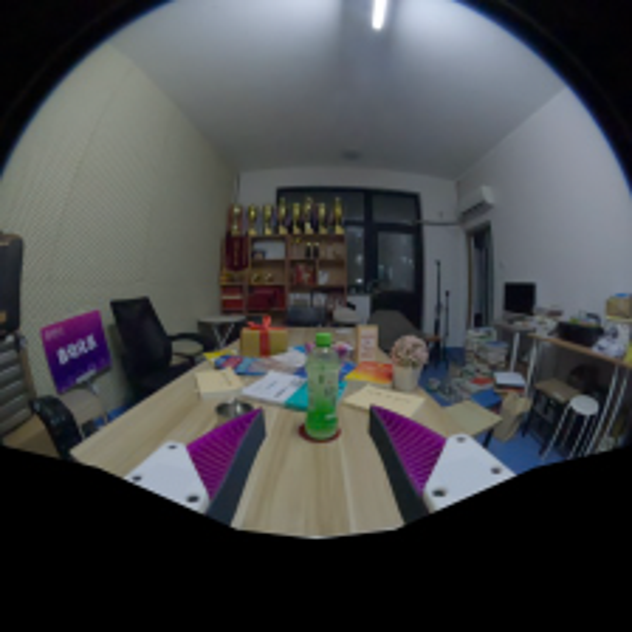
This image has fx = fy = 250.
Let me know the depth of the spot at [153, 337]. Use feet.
Looks like 5.0 ft.

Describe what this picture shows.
A wide-angle view from a gripper shows a cluttered room with a wooden table holding a drink bottle, papers and a gift box, with shelves topped by trophies at the back.

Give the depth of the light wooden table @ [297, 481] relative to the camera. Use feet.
Depth: 1.1 ft.

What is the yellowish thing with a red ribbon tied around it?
It looks like a gift box.

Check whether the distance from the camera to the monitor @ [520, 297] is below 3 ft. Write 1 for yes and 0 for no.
0

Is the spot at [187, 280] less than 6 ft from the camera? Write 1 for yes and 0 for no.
0

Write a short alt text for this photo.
Fisheye view of a gripper with purple ridged fingers facing a bottle on a messy table in an office-like room.

